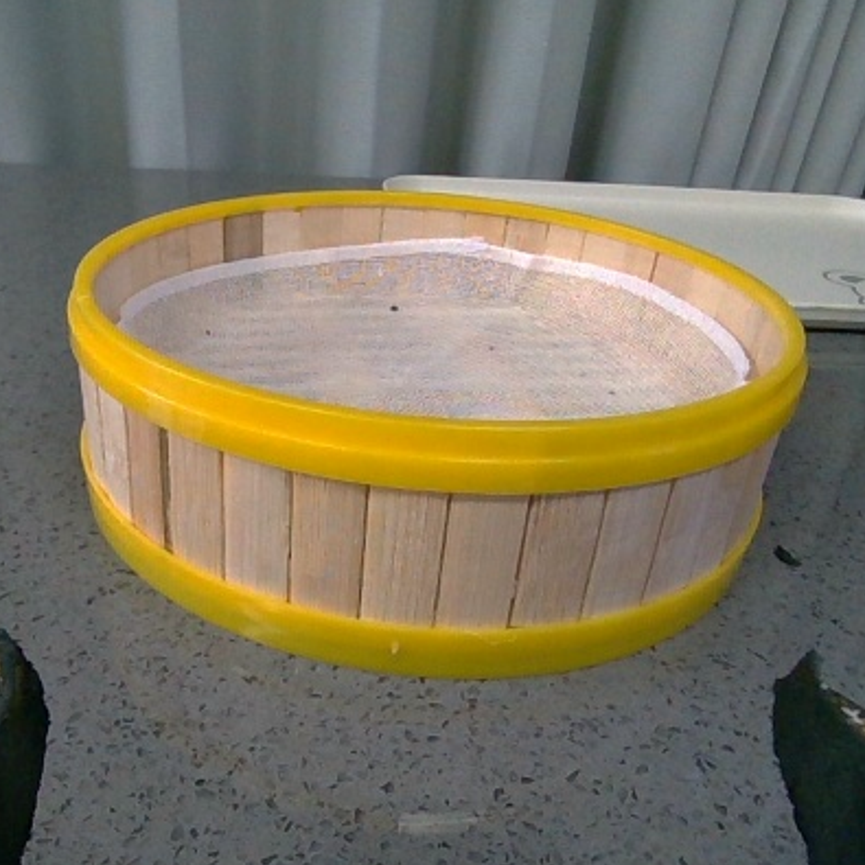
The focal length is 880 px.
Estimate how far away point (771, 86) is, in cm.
66.0
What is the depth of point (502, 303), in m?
0.36
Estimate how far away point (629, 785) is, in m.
0.19
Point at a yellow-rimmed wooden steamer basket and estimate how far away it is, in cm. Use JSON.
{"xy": [414, 541], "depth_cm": 19.2}
